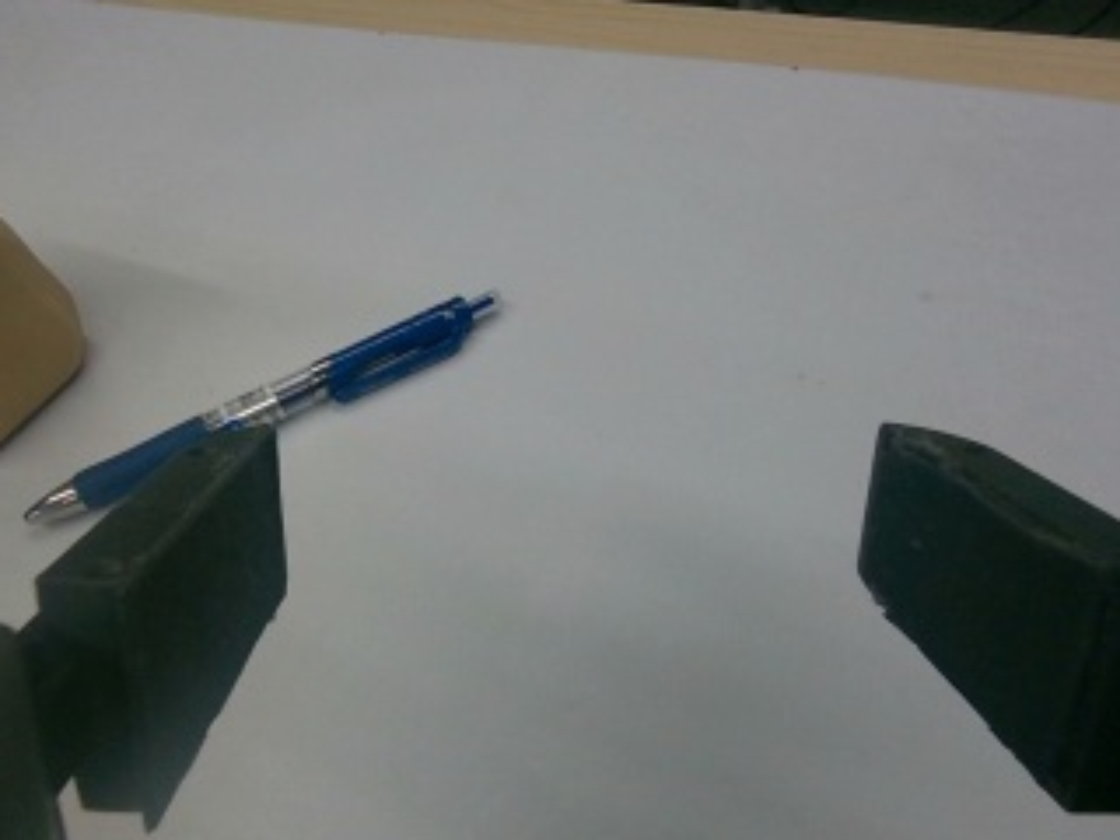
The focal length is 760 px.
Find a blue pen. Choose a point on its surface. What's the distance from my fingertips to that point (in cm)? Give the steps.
Where the fingertips would meet: pixel (562, 463), depth ≈ 11.2 cm
Blue pen: pixel (418, 341), depth ≈ 23.0 cm
Ahead = object depth − fingertip depth = 23.0 − 11.2 = 11.8 cm
Right of the fingertips ≈ -3.4 cm
Down from the fingertips ≈ -3.0 cm
Distance = √(ahead² + right² + down²) = √(11.8² + (-3.4)² + (-3.0)²) = 12.6 cm
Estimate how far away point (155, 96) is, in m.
0.364
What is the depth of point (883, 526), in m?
0.093
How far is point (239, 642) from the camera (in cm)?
8.5
